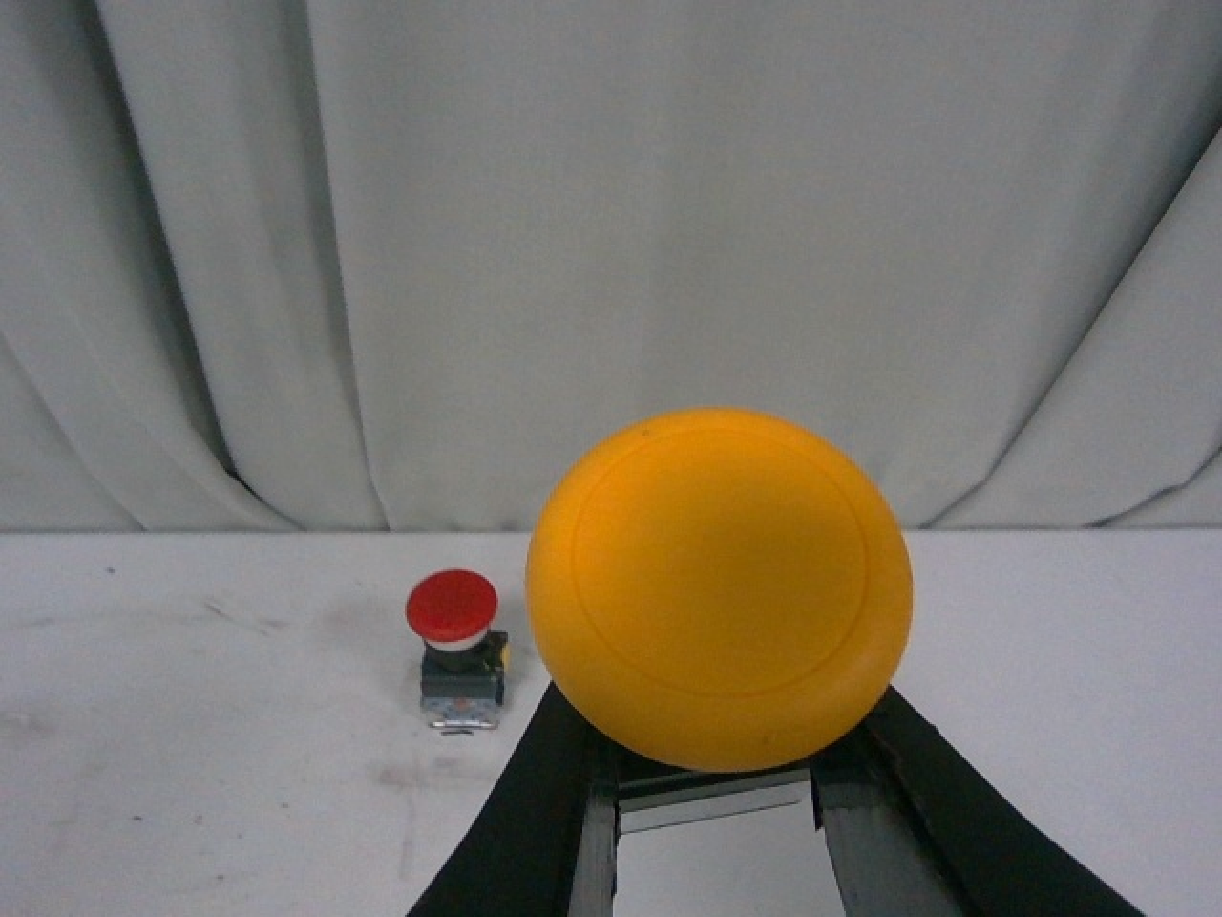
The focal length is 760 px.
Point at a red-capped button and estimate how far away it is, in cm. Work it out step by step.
Pixel: (451, 602)
Endpoints: (407, 620), (494, 591)
Size in the image = √((494 − 407)² + (620 − 591)²) = 92 px
Actual size ≈ 3.7 cm
Distance = focal length × actual size ÷ size in the image = 760 × 3.7 ÷ 92 = 30.6 cm
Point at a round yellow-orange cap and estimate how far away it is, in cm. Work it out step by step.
Pixel: (718, 574)
Endpoints: (527, 590), (911, 590)
Size in the image = 911 − 527 = 384 px
Actual size ≈ 3.7 cm
Distance = focal length × actual size ÷ size in the image = 760 × 3.7 ÷ 384 = 7.3 cm
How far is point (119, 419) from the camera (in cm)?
35.6
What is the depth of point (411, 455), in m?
0.389
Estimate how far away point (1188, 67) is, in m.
0.281
